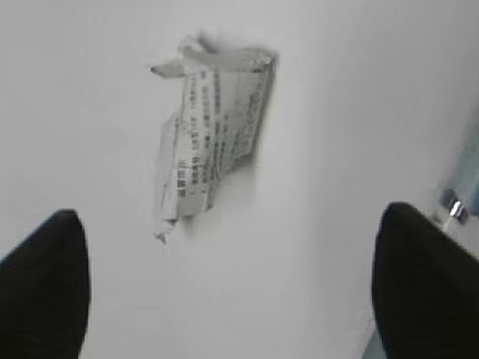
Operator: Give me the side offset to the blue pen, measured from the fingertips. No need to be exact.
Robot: 9 centimetres right or so.
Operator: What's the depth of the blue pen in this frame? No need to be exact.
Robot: Around 22 centimetres.
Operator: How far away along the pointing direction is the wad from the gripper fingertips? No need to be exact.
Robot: Estimated 9 centimetres.
